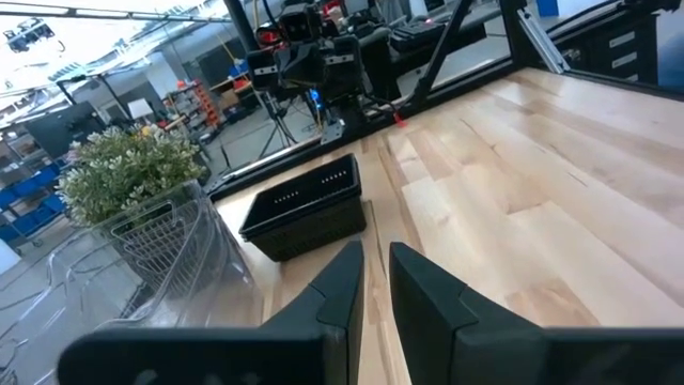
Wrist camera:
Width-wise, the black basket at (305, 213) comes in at 15.5cm.
